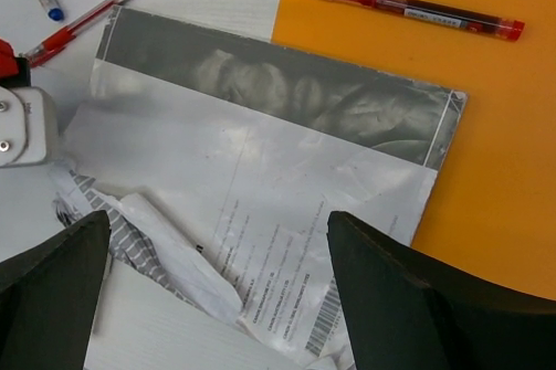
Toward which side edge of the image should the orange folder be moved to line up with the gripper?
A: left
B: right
A

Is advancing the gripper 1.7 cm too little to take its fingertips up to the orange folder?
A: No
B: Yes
B

